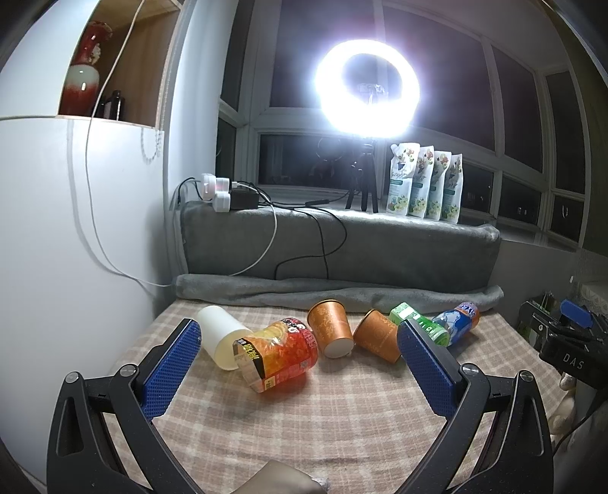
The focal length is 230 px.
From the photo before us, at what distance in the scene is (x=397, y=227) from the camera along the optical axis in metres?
0.473

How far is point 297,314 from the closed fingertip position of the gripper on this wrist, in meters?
0.345

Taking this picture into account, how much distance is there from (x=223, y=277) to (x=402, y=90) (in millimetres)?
647

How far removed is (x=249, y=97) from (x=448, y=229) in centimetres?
110.3

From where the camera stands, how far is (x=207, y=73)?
1.716ft

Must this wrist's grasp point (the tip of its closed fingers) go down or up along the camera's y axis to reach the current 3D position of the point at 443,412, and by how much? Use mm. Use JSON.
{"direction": "down", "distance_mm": 21}

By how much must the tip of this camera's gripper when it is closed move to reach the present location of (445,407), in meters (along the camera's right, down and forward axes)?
(0.050, 0.019, -0.075)

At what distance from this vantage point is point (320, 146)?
1158mm

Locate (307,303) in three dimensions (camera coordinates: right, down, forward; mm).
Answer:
(15, 104, 476)

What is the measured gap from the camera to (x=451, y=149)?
1.056m

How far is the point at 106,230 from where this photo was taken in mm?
301

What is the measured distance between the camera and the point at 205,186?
441 millimetres

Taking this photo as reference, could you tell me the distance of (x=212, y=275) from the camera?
1.610 ft

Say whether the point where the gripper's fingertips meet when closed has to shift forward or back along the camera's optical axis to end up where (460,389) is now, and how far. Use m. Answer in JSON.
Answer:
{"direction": "back", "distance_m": 0.076}

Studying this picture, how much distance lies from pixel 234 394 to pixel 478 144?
169.0 cm

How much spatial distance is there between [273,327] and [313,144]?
1.097 m

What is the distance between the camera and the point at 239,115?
982 mm

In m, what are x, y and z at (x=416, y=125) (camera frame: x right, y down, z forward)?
(0.650, -0.712, 1.049)

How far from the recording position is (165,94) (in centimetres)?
38.4

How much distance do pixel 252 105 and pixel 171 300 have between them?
102.5cm

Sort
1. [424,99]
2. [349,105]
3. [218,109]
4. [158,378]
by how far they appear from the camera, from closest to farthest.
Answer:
[158,378] < [349,105] < [218,109] < [424,99]

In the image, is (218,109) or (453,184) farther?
(218,109)

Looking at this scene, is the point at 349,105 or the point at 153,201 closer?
the point at 153,201

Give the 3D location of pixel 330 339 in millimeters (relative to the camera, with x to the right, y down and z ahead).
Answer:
(45, 131, 333)

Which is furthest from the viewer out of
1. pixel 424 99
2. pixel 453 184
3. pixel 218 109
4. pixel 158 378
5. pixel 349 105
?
pixel 424 99

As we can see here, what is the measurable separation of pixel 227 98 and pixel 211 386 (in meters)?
1.099

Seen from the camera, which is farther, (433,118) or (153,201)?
(433,118)
